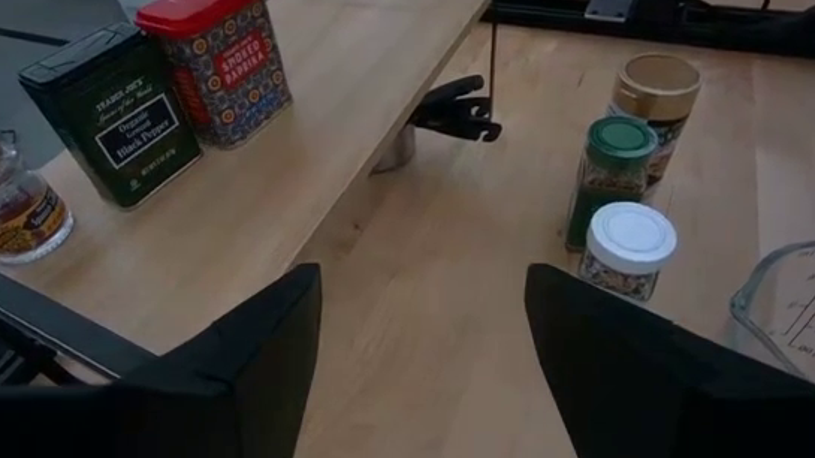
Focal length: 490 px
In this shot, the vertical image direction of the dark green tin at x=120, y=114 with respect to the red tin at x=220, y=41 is down.
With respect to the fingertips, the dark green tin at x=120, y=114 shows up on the left side of the frame.
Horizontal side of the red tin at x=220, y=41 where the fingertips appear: right
